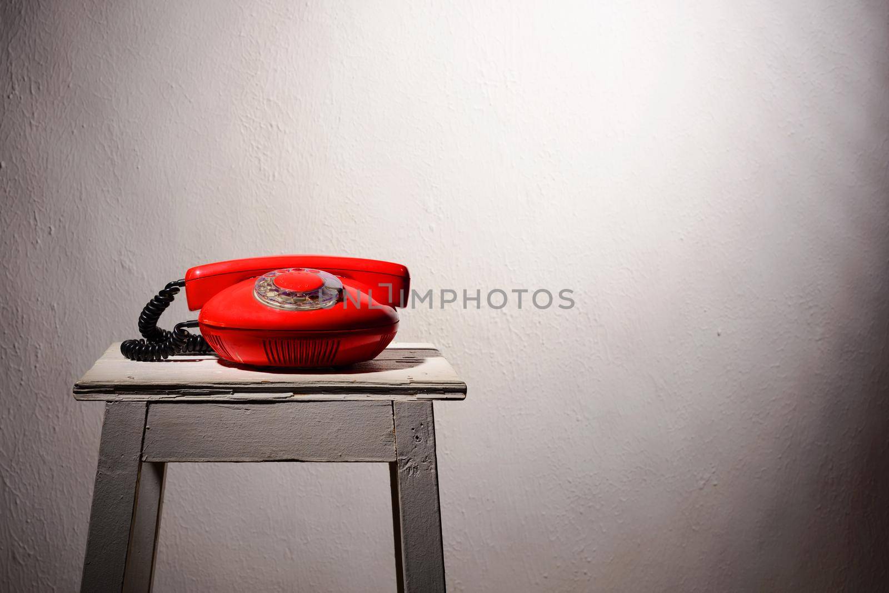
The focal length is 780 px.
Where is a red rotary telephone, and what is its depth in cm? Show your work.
Location: (280, 311)
Opposite edges: (123, 343), (405, 300)
Size in pixels = √((405 − 123)² + (343 − 300)²) = 285 px
Actual size ≈ 27.4 cm
Depth = focal length × actual size ÷ size in pixels = 780 × 27.4 ÷ 285 = 75.0 cm
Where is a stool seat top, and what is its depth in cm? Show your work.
Location: (274, 382)
Opposite edges: (74, 385), (463, 382)
Size in pixels = √((463 − 74)² + (385 − 382)²) = 389 px
Actual size ≈ 35.2 cm
Depth = focal length × actual size ÷ size in pixels = 780 × 35.2 ÷ 389 = 70.6 cm
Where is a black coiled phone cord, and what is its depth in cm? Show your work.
Location: (163, 337)
Opposite edges: (137, 359), (184, 280)
Size in pixels = √((184 − 137)² + (359 − 280)²) = 92 px
Actual size ≈ 9.8 cm
Depth = focal length × actual size ÷ size in pixels = 780 × 9.8 ÷ 92 = 83.1 cm
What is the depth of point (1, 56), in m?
1.036
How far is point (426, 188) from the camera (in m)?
1.113
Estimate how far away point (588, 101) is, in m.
1.139
